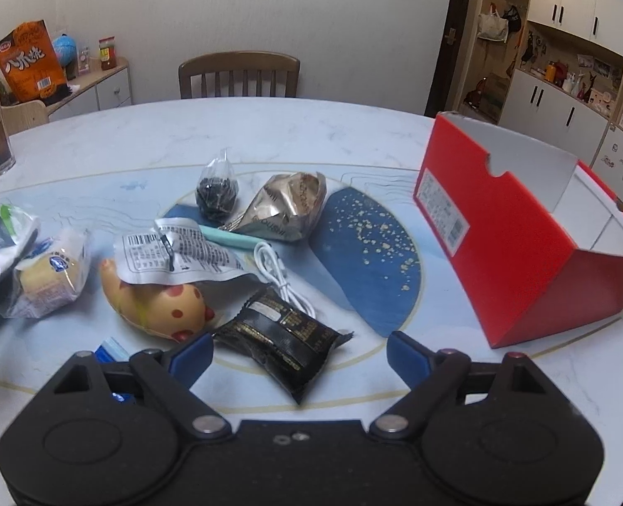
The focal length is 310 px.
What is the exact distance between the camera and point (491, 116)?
2.20 m

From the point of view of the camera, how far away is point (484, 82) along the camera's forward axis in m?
2.21

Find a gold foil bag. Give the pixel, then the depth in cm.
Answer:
(288, 207), 23.5 cm

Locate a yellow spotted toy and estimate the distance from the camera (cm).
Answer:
(159, 307), 15.5 cm

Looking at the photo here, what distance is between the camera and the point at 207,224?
0.903ft

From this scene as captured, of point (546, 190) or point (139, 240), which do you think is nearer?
point (139, 240)

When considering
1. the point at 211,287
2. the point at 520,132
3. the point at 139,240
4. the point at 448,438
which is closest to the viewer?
the point at 448,438

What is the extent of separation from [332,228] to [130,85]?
1216mm

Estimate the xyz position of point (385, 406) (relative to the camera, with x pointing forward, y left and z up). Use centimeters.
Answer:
(17.1, -4.7, -9.4)

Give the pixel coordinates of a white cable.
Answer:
[275, 274]

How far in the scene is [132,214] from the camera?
27.6 cm

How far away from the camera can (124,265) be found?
0.491 ft

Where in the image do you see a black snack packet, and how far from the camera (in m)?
[282, 338], 0.168 m

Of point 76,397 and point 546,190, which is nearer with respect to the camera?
point 76,397

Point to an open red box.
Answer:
(529,236)

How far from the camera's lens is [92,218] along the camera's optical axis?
26.5 cm

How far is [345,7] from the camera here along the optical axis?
2.994ft

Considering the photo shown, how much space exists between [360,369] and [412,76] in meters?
1.34

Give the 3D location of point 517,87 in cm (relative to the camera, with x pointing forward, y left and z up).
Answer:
(179.0, -164.5, 132.6)

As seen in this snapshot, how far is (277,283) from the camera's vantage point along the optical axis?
0.22 metres

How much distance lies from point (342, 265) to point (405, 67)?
1237mm

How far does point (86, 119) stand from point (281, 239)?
569 millimetres

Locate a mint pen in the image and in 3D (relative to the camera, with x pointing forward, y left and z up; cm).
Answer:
[232,236], at (25.0, 6.5, 1.4)
